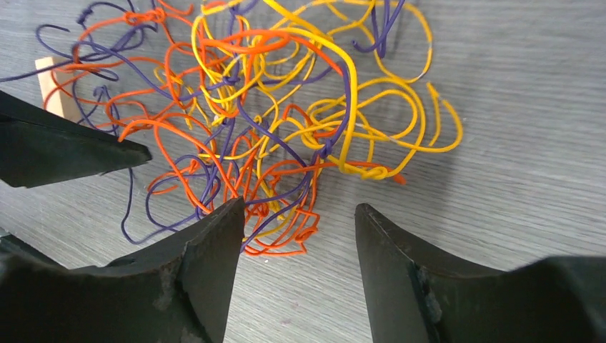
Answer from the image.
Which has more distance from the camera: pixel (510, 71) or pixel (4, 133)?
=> Pixel (4, 133)
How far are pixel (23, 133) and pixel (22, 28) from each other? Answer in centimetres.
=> 19.5 cm
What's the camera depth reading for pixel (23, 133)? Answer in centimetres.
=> 15.2 cm
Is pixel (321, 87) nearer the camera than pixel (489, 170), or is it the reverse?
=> Pixel (489, 170)
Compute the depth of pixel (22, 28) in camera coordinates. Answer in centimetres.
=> 27.1 cm
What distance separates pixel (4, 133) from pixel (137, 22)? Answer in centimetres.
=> 10.8 cm
